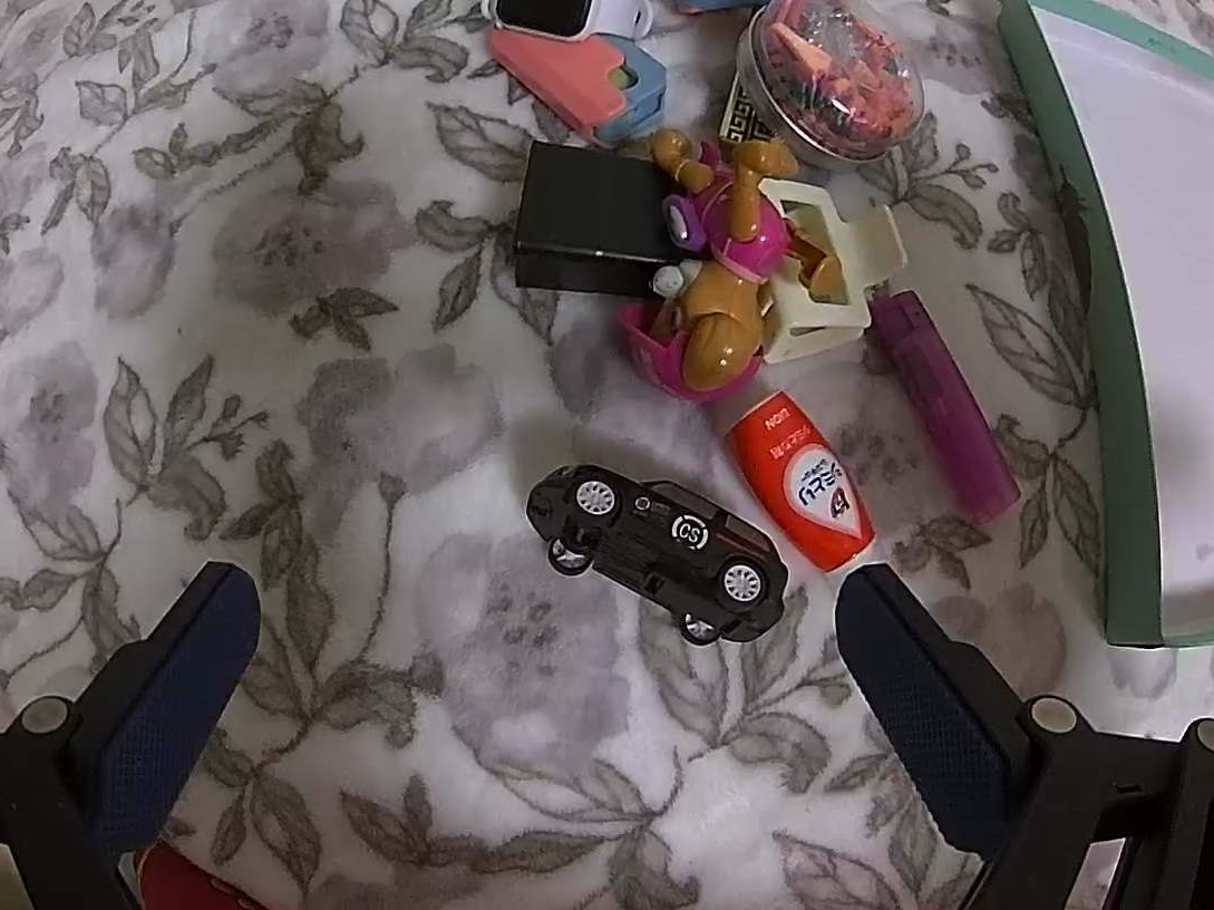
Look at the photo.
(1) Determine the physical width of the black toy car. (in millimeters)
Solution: 31 millimetres
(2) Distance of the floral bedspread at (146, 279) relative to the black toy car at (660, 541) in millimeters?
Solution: 216 millimetres
